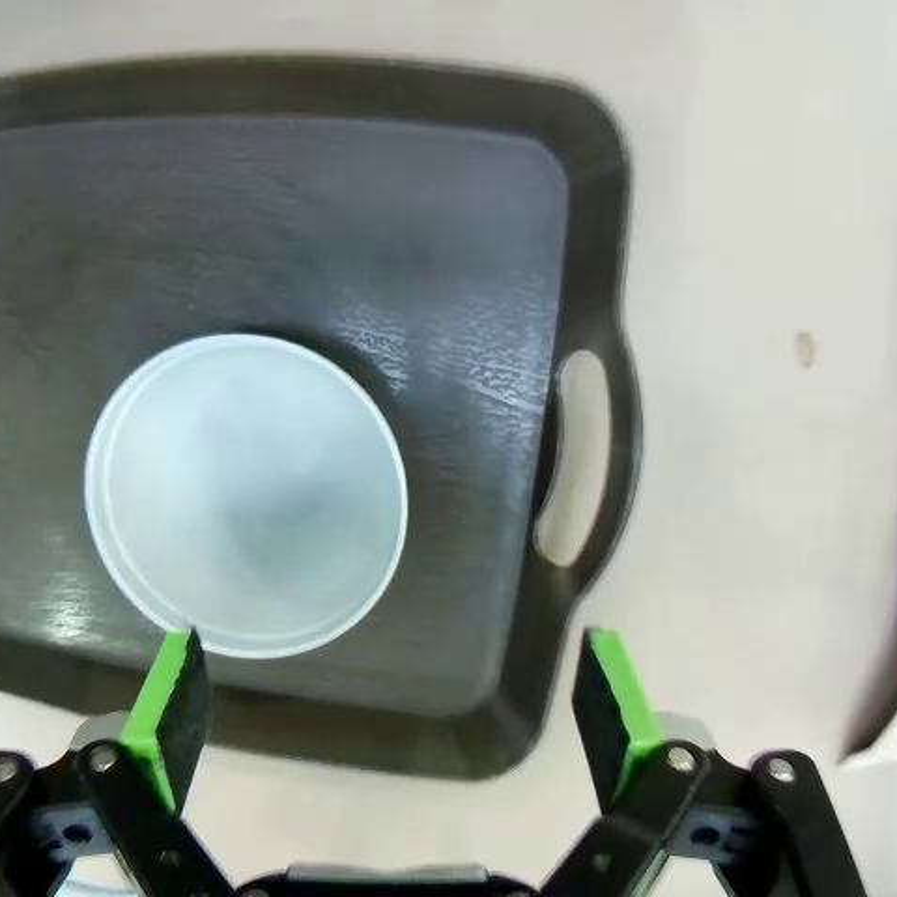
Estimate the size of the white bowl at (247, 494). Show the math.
Physical size ≈ 11.5 cm
Opposite edges: (246, 335), (246, 658)
Size in the image = 658 - 335 = 323 px
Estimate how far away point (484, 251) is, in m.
0.256
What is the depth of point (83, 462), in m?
0.287
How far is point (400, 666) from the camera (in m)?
0.293
